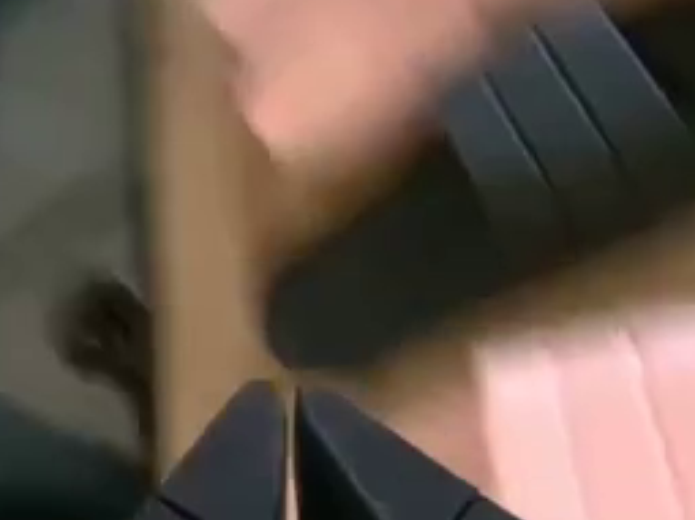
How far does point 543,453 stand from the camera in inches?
12.85

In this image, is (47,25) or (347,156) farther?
(47,25)

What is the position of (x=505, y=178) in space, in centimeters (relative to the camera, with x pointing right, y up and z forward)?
(6.3, 3.3, 37.7)

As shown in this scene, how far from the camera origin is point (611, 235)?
0.342 meters

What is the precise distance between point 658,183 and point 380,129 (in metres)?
0.138

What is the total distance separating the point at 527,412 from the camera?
0.335 metres

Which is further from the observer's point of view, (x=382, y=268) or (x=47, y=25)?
(x=47, y=25)

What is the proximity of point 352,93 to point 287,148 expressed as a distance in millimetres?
41

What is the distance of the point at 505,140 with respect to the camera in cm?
38.3

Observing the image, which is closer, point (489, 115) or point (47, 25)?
point (489, 115)

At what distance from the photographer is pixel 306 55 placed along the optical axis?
448 mm

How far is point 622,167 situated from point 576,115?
0.108 ft

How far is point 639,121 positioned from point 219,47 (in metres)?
0.276

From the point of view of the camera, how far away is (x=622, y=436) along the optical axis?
31.3cm

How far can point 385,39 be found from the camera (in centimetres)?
43.9

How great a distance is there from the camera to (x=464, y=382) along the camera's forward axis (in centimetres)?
35.6

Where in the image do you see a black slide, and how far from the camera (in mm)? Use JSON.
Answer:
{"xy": [581, 137], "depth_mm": 363}

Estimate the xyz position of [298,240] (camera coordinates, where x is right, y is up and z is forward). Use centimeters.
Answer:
(-2.5, 0.9, 43.9)
